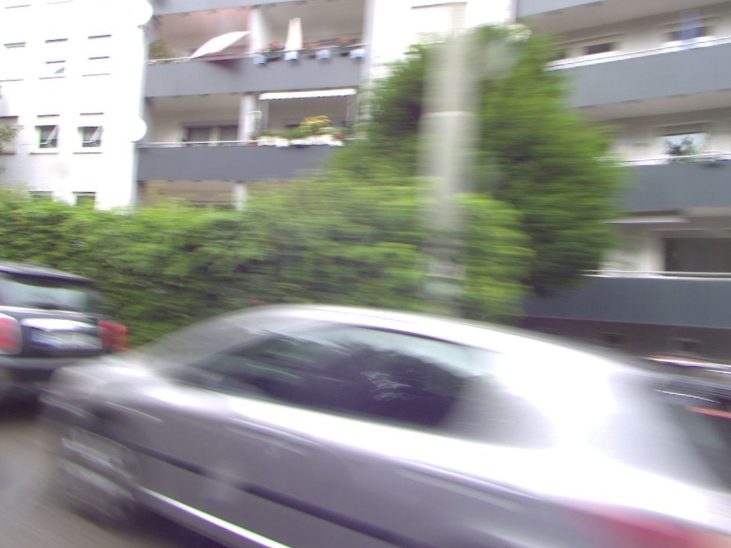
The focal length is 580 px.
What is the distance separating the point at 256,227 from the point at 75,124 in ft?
51.5

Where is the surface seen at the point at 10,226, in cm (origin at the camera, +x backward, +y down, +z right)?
(-1172, -96, -739)

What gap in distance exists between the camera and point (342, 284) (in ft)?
25.1

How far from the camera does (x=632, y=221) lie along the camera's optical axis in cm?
1524

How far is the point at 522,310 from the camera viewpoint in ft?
52.7

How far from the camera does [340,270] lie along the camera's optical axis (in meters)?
7.48

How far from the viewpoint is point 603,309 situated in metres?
15.0

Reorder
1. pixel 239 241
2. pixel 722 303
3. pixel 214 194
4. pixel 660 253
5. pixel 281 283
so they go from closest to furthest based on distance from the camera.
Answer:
pixel 281 283, pixel 239 241, pixel 722 303, pixel 660 253, pixel 214 194

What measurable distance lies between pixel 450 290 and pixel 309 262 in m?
2.01

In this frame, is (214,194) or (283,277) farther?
(214,194)

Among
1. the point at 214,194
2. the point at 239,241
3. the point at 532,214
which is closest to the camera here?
the point at 239,241

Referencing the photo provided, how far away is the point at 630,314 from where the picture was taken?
48.4 ft

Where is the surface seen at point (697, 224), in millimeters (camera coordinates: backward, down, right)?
(-15473, -1242, 8655)

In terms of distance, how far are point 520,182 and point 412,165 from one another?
70.8 inches

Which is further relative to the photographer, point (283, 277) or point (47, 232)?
point (47, 232)

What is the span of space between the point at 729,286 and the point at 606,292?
8.63 ft

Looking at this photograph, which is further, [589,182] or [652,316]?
[652,316]

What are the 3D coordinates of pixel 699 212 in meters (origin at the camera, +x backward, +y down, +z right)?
(-14.93, -1.47, 8.38)

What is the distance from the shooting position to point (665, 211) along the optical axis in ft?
49.2

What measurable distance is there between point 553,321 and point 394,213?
11.2 metres

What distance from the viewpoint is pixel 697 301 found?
1406 centimetres

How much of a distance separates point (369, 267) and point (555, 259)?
377 centimetres

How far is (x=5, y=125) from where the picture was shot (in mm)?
19378
